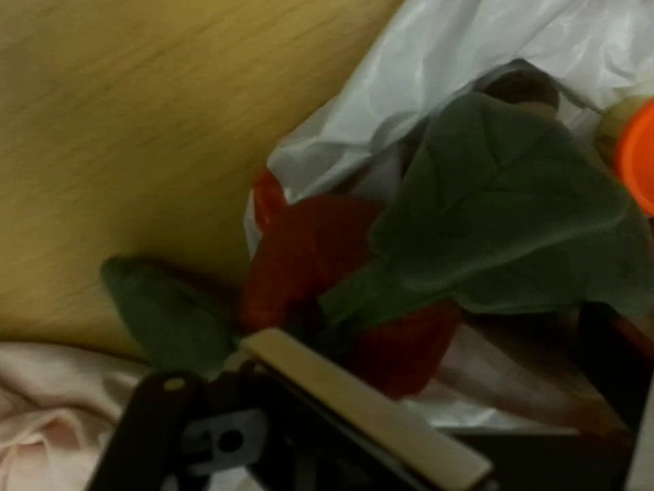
Range to the point at (396, 337) (cm)? Reply in plain English. 16.1 cm from the camera.
Camera-wise, the point at (328, 288) or the point at (586, 73), which is closer? Reply in plain English. That's the point at (328, 288).
depth from camera for the point at (36, 33)
Give it in cm. Reply in plain English. Estimated at 19.6 cm.
